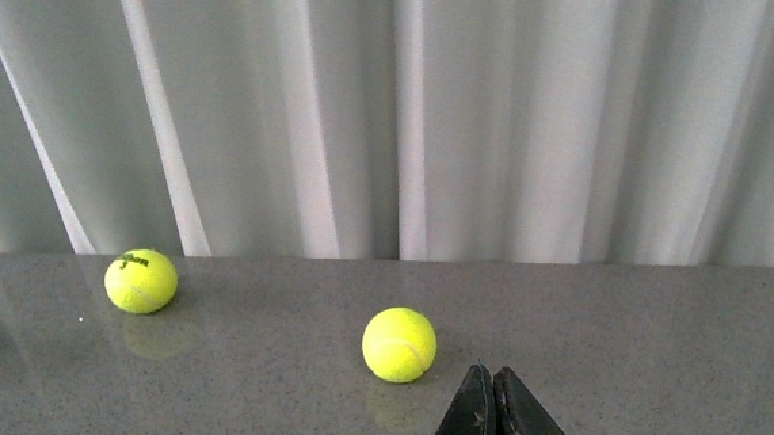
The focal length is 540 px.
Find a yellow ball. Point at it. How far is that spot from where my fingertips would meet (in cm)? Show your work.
Where the fingertips would meet: pixel (476, 381), depth ≈ 10.0 cm
Yellow ball: pixel (140, 277), depth ≈ 55.7 cm
Forward = object depth - fingertip depth = 55.7 - 10.0 = 45.7 cm
Right of the fingertips ≈ -31.3 cm
Down from the fingertips ≈ -0.5 cm
Straight-line distance = √(forward² + right² + down²) = √(45.7² + (-31.3)² + (-0.5)²) = 55.4 cm
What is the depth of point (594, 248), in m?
0.732
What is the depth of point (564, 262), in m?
0.708
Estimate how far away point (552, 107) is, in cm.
60.7
